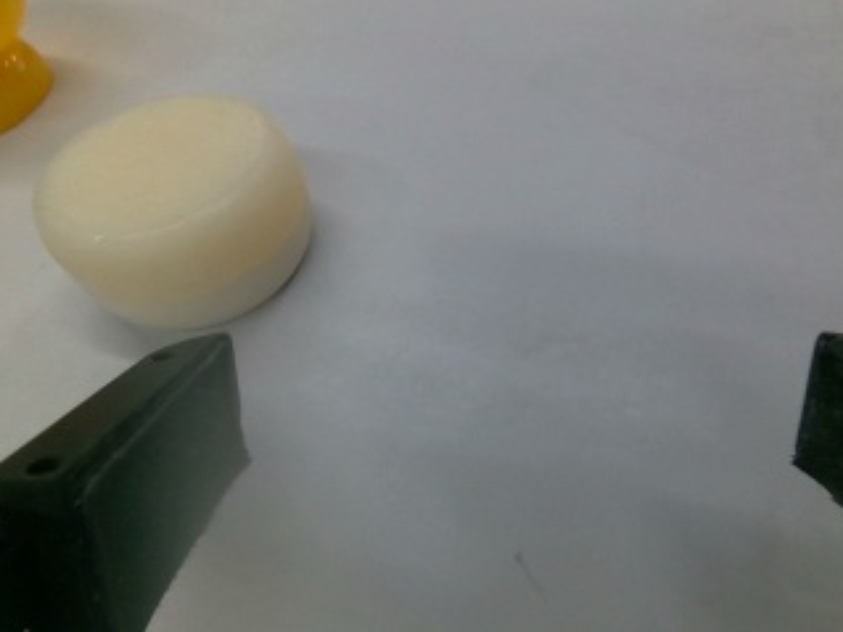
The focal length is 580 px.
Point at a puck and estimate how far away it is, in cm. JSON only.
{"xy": [175, 207], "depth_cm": 13.8}
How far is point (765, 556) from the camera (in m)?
0.119
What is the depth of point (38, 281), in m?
0.173
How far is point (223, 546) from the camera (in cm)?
12.5
